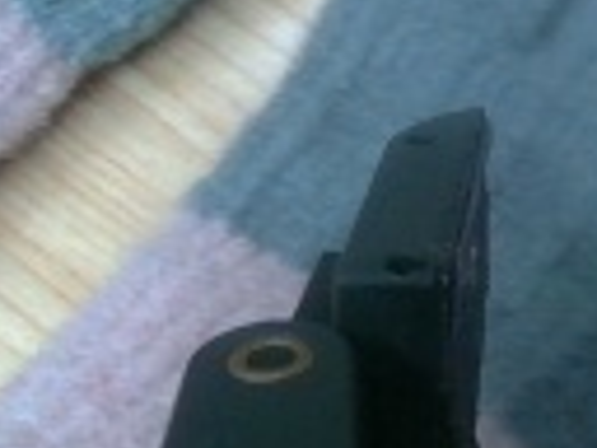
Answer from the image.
What's the depth of the spot at pixel (72, 310) in this frame?

145 millimeters

Using depth, how far is the spot at pixel (72, 310) from the spot at pixel (398, 226)?

77 millimeters

Roughly how far is the spot at pixel (506, 235) from the spot at pixel (249, 385) in the actual scene?

55 millimeters

The spot at pixel (76, 282) and the spot at pixel (249, 385): which one is nearer to the camera?

the spot at pixel (249, 385)

From where this photo was taken, how far away is the spot at pixel (506, 235)?

116 millimeters

Estimate the distance from the camera to the spot at pixel (338, 431).

63 millimeters

How far is the spot at pixel (240, 375) from where the picture was taken?

70 millimeters

